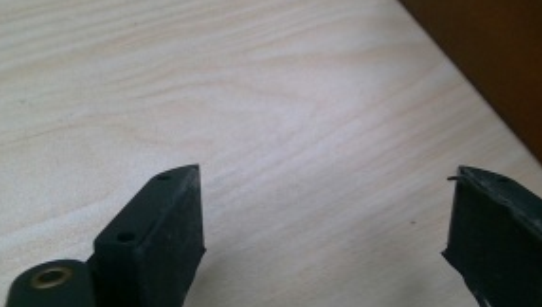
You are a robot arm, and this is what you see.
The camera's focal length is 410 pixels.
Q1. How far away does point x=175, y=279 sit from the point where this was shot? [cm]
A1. Depth: 7.7 cm.

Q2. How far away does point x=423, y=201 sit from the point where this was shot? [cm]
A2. Depth: 12.0 cm.

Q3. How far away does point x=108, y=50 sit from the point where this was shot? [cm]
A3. Depth: 14.9 cm.

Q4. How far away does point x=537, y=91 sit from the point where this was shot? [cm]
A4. Depth: 12.0 cm.

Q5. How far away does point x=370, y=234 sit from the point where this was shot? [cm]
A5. Depth: 11.5 cm.

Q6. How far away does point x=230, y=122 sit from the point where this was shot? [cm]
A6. Depth: 13.4 cm.

